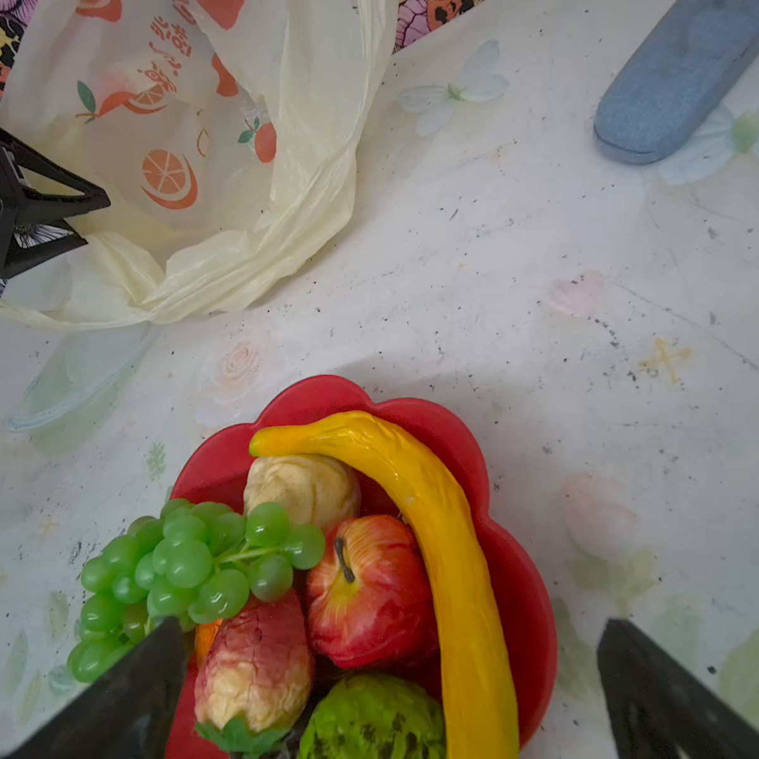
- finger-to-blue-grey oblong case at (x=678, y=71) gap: 34cm
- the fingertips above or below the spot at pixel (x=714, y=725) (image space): above
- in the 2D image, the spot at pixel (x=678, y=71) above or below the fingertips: above
